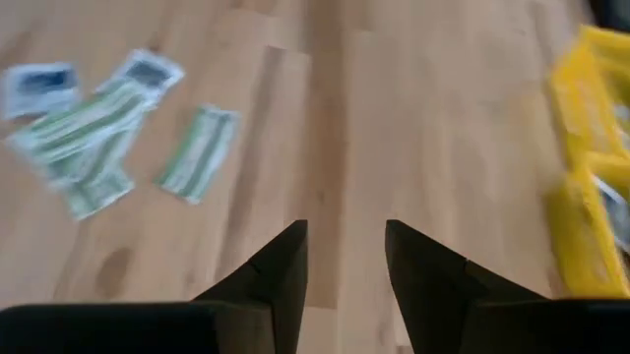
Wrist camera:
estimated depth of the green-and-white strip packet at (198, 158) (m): 0.25
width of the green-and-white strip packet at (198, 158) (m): 0.04
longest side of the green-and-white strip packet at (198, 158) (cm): 8
